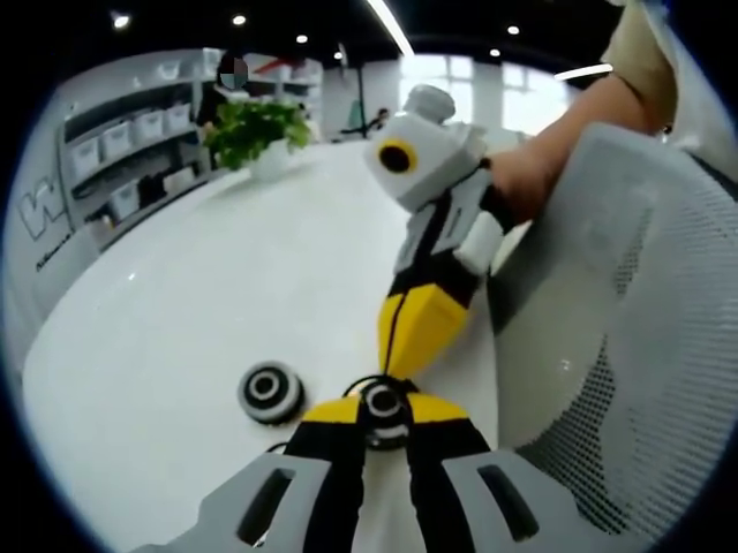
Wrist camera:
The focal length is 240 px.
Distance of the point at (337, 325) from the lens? Roughly 19.8 cm.
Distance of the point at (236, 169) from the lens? Roughly 64.0 cm.
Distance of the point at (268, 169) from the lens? Roughly 66.9 cm.
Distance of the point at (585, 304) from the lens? Roughly 12.7 cm.
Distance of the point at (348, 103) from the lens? Roughly 350.1 cm.
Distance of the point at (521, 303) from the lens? Roughly 19.8 cm.
